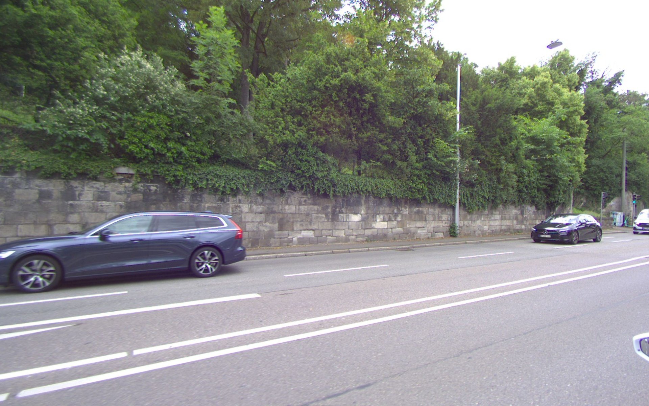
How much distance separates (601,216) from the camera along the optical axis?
28056mm

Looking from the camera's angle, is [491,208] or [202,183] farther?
[491,208]

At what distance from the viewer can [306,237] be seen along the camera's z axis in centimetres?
1300

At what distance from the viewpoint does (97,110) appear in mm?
9312

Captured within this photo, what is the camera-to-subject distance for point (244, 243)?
25.9 ft

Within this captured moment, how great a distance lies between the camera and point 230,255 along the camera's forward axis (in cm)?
754

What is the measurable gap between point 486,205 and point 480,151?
3.13 metres

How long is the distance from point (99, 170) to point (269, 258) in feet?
17.7

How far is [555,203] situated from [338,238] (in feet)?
61.5

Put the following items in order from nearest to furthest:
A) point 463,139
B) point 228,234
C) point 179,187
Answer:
point 228,234
point 179,187
point 463,139

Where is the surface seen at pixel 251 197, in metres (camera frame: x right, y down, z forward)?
(-2.70, -0.26, 11.87)

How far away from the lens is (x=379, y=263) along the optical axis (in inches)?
351

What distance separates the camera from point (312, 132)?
12825 millimetres

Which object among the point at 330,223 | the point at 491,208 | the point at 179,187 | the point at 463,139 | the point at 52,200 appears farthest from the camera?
the point at 491,208

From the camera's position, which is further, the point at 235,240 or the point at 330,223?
the point at 330,223

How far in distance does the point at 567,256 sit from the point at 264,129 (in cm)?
1067

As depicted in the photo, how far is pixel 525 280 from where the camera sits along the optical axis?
6.90 m

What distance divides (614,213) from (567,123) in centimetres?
1270

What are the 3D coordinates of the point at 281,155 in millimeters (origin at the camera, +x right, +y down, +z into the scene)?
(-1681, -1766, 12198)

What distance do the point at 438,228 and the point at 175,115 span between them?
13.1m

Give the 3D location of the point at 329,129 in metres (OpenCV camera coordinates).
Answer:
(0.08, -2.86, 13.10)

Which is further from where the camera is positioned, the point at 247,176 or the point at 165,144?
the point at 247,176

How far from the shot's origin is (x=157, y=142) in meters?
9.97
